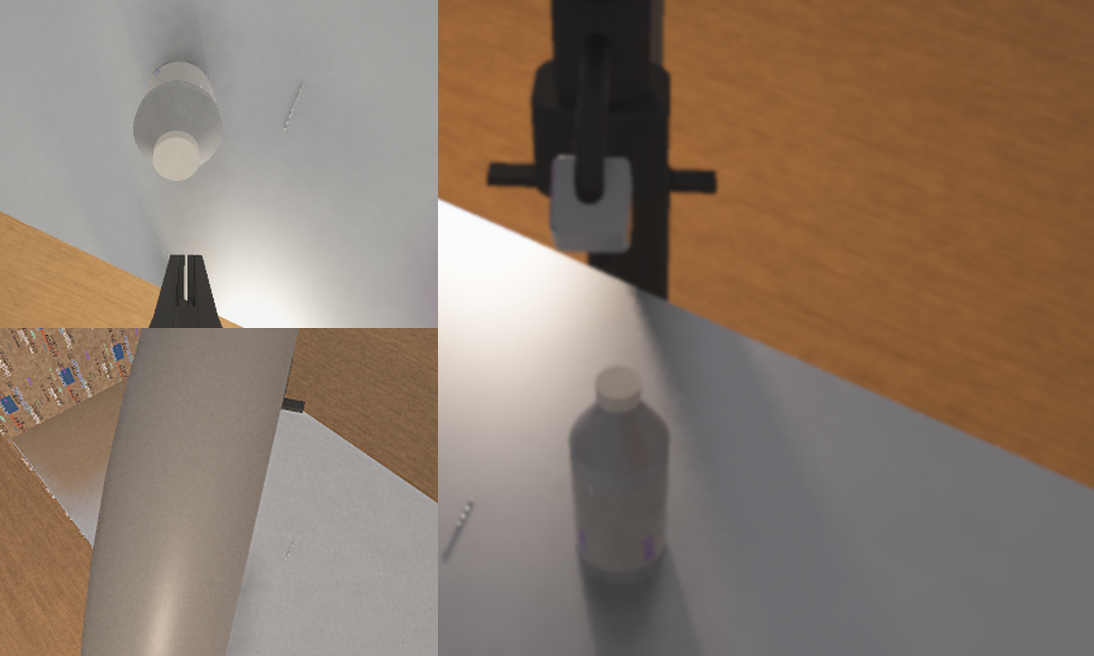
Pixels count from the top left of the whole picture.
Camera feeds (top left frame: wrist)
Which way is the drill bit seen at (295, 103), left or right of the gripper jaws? right
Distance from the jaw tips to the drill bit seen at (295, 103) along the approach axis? 293mm
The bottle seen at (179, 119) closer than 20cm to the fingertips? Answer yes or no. yes
